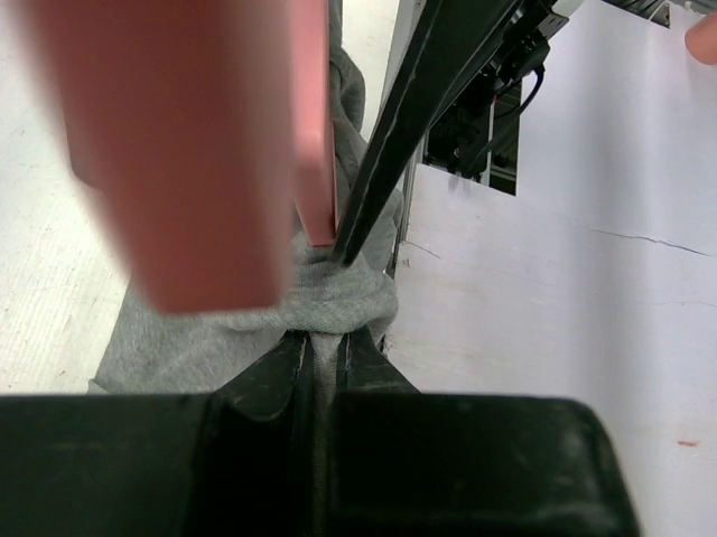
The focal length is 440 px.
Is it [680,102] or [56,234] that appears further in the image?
[680,102]

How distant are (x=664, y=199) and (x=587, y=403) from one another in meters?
0.29

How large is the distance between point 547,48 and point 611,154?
22.4cm

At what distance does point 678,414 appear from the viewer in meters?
0.46

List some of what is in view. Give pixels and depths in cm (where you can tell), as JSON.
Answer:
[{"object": "blurred pink hanger", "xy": [191, 145]}, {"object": "t-shirt", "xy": [325, 302], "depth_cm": 12.3}]

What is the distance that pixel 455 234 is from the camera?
1.468 ft

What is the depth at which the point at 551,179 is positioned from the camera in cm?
50.7

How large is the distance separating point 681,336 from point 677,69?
1.294 ft

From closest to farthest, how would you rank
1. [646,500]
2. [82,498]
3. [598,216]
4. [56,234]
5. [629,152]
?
[82,498] → [56,234] → [646,500] → [598,216] → [629,152]

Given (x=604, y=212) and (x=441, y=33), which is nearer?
(x=441, y=33)

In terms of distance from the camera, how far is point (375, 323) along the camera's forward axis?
13.7 cm

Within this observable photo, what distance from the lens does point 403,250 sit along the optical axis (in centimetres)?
42.6

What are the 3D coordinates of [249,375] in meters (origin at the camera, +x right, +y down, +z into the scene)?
(-0.021, 0.021, 0.091)

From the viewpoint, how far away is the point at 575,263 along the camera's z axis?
48.2 cm

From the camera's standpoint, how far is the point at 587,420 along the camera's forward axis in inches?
1.34

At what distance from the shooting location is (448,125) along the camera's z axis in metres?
0.48

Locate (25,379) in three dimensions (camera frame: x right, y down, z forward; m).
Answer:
(-0.239, 0.079, 0.320)

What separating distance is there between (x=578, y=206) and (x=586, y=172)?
5.0 cm
